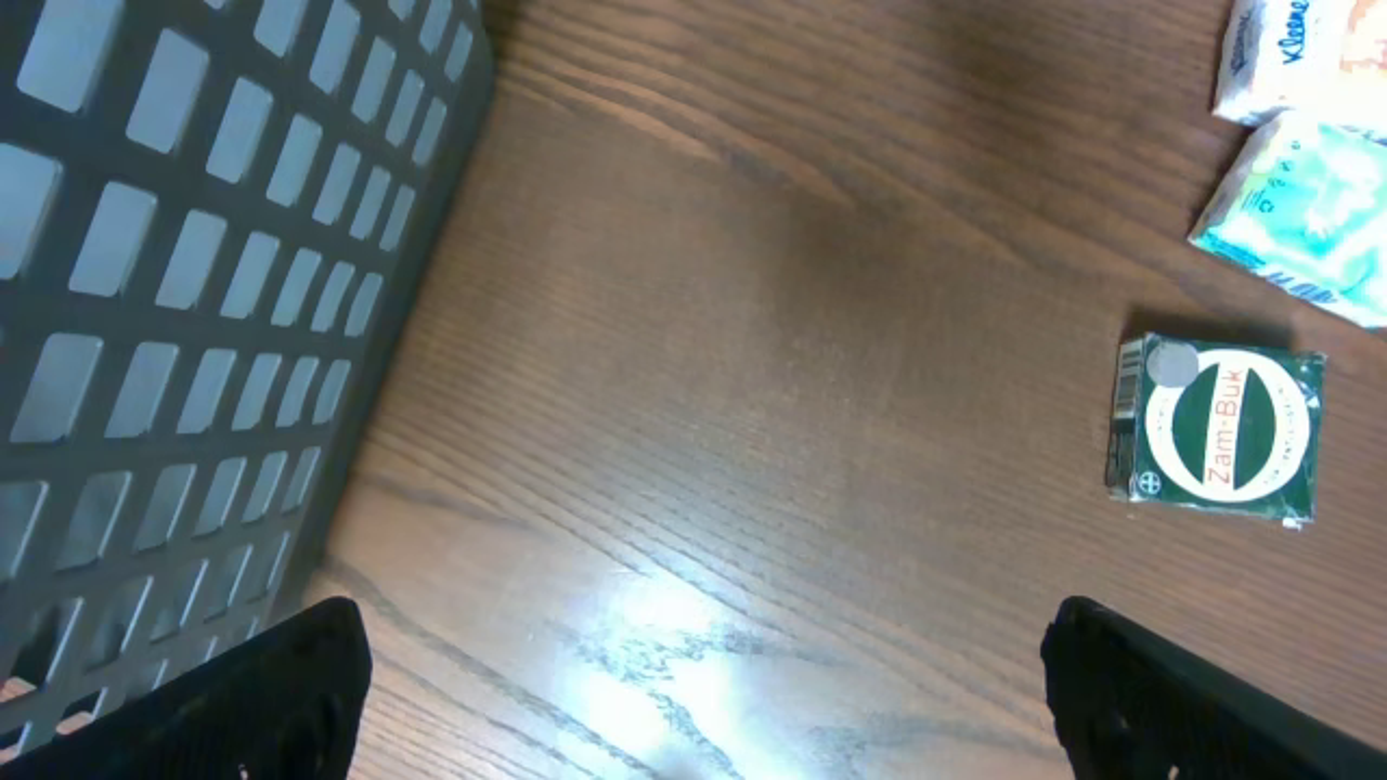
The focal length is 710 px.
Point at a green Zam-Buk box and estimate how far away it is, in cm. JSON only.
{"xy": [1216, 401], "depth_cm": 25.6}
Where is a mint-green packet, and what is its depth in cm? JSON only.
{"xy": [1292, 219], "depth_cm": 25.2}
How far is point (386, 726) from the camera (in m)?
0.317
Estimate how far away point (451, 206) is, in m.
0.325
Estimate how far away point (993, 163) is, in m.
0.295
